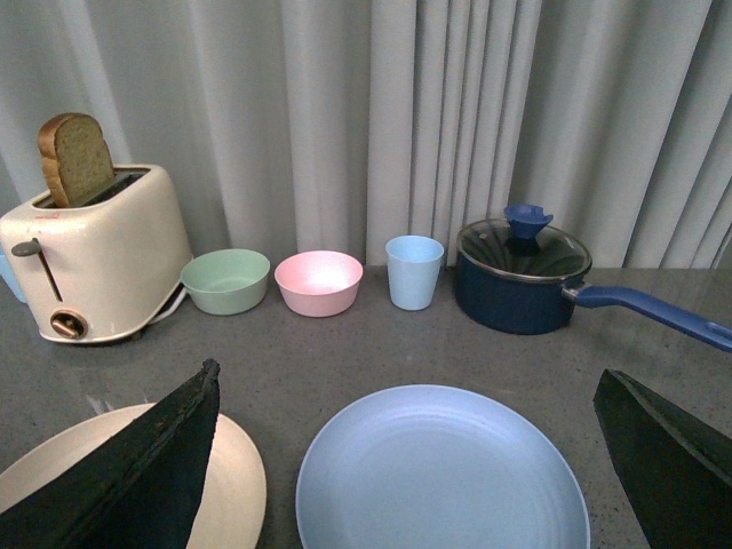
- What's the length of the vector from the light blue plate seen at (x=440, y=474) to the cream-beige plate seen at (x=241, y=482) (inches)? A rough figure will do.
= 7
- How much distance separates the camera from the light blue plate seen at (x=440, y=474) (inches)? A rough figure will do.
= 15
- Where along the depth axis is the cream-beige plate seen at (x=241, y=482), counting from the camera (inches)? A rough figure will do.
= 14
- Looking at this photo, what's the depth of the spot at (x=475, y=325) (inches)? A rough figure will do.
= 23
- Between the spot at (x=84, y=491) and the spot at (x=708, y=87), which is further from where the shot was taken?
= spot at (x=708, y=87)
- How far off is the spot at (x=25, y=397) from whoever took this picture (inches)? A rough figure will do.
= 18
- What depth does the camera see the spot at (x=169, y=299) at (inches)? A rough figure will do.
= 24
- From this vantage point, how far off is the spot at (x=239, y=221) (inches)? A rough figure will do.
= 26
